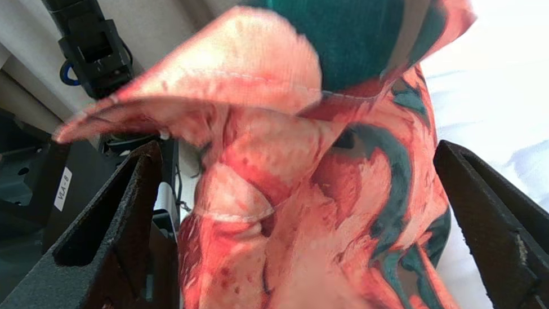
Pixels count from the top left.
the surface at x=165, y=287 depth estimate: 453 millimetres.
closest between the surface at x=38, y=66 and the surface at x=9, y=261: The surface at x=9, y=261.
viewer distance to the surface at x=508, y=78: 465 millimetres.
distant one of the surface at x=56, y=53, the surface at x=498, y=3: The surface at x=56, y=53.
